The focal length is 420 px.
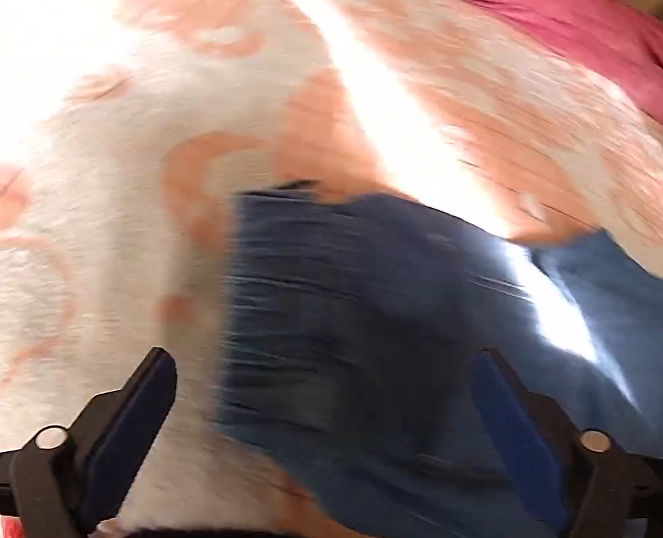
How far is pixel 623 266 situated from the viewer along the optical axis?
0.866 feet

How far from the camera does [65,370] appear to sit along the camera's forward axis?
0.445 feet

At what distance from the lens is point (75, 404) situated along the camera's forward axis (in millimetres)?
131

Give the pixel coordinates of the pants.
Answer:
(390, 357)

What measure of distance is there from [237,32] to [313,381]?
0.296 meters

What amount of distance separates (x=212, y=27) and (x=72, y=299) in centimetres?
26.7

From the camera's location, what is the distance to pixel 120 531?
0.115m

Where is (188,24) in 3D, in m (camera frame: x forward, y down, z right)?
(0.295, -0.206, -0.120)

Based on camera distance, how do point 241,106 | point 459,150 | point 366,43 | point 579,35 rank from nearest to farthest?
point 241,106 < point 459,150 < point 366,43 < point 579,35

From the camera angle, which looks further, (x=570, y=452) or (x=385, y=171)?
(x=385, y=171)

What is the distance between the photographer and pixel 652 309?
0.815 feet

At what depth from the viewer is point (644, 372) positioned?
0.217 metres

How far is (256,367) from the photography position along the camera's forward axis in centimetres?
15.5

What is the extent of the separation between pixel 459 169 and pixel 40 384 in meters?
0.288

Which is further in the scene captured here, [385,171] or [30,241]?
[385,171]

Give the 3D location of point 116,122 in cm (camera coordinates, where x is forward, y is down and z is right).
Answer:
(21.2, -8.5, -12.7)

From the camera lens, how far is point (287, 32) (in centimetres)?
33.4

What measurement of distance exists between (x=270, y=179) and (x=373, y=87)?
15.7 centimetres
